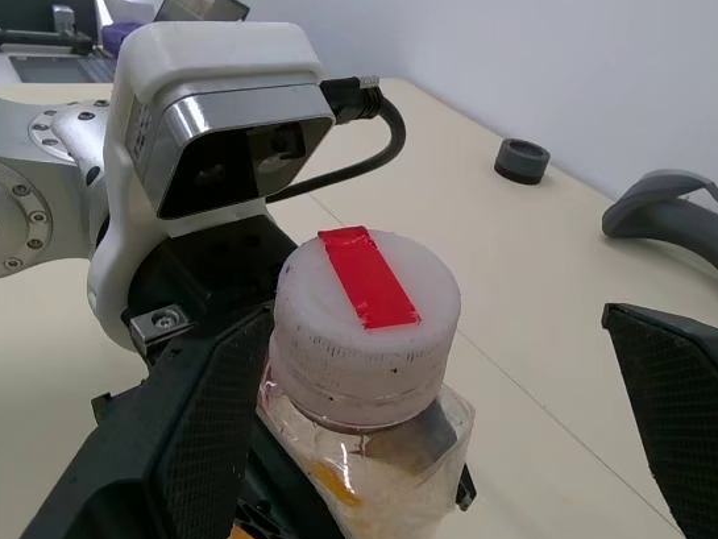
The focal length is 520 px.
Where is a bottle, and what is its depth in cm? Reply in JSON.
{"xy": [357, 403], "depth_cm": 10.6}
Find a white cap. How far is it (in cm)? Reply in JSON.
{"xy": [348, 374], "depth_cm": 10.1}
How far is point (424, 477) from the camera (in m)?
0.114
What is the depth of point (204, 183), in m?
0.128
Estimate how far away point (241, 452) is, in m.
0.083
